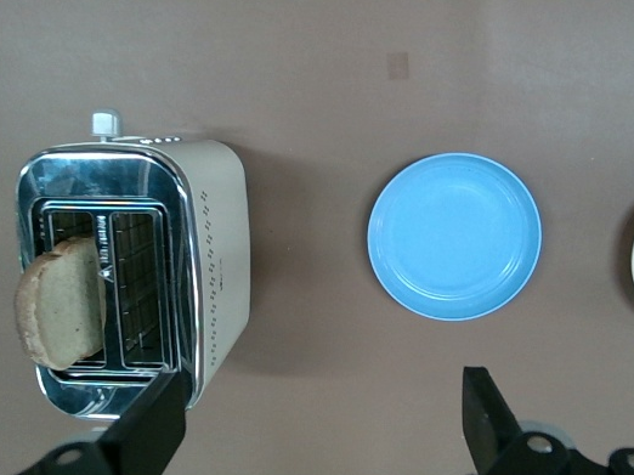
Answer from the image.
Q: Is the toaster left or right of the robot hand? Answer in a sentence.
A: With the gripper as reference, the toaster sits to the left.
Q: Lining up with the blue plate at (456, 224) — what's the left/right and up/down move for the gripper, in cm? Answer in a sentence.
A: To center the blue plate on the tool axis, the gripper moves 12.7 cm to the right and 0.2 cm up.
Q: Distance from the jaw tips to the blue plate along the approach axis, in cm? Answer in a sentence.
A: Depth-wise, along the approach, the blue plate lies in front of the fingers by 39.1 cm.
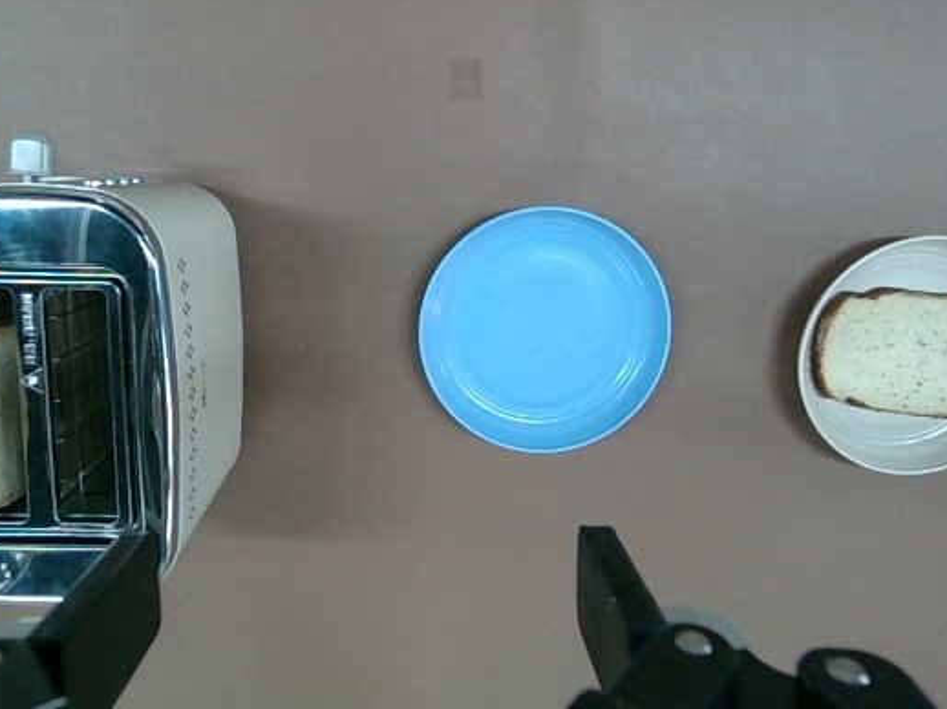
Q: Is the blue plate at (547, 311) left or right of the robot hand? Answer in a sentence.
A: With the gripper as reference, the blue plate sits to the right.
Q: Lining up with the toaster — what's the left/right and up/down move for the gripper, in cm? Answer in a sentence.
A: To center the toaster on the tool axis, the gripper moves 15.6 cm to the left and 4.2 cm up.
Q: Distance from the jaw tips to the blue plate along the approach axis, in cm? Answer in a sentence.
A: Depth-wise, along the approach, the blue plate lies in front of the fingers by 40.7 cm.
